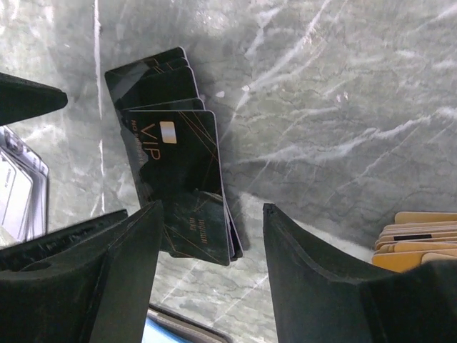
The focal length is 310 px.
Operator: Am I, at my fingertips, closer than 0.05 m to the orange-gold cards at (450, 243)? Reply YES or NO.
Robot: NO.
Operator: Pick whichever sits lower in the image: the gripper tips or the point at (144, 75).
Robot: The gripper tips.
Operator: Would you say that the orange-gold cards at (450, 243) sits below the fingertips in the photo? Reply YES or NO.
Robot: YES.
